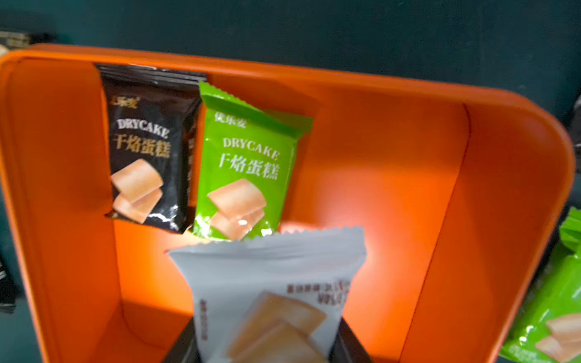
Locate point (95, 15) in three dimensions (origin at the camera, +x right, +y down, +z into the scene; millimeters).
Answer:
(-100, -79, 130)

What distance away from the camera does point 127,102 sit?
4.98 inches

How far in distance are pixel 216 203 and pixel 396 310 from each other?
0.117 meters

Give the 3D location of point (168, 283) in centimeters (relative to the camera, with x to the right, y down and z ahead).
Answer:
(-8.0, 6.3, 17.4)

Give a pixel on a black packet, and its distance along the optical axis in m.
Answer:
(147, 149), 0.130 m

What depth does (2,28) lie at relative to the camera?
0.121 metres

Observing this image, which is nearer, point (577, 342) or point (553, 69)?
point (553, 69)

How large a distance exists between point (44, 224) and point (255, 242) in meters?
0.114

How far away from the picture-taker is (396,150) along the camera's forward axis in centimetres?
13.9

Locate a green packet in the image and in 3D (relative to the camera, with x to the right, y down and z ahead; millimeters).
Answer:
[245, 166], at (-22, -7, 131)

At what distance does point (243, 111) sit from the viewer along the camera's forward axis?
126mm

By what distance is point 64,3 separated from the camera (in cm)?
12.9

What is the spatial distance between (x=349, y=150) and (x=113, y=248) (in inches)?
6.04

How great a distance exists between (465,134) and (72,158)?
18.7cm

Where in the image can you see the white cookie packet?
(266, 277)

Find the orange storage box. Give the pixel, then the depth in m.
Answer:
(518, 192), 0.100 m

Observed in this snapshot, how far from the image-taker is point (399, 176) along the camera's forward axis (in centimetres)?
14.3

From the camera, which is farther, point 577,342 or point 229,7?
point 577,342

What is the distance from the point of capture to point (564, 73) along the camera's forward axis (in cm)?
12.9

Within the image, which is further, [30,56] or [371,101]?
[371,101]

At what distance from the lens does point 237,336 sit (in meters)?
0.071
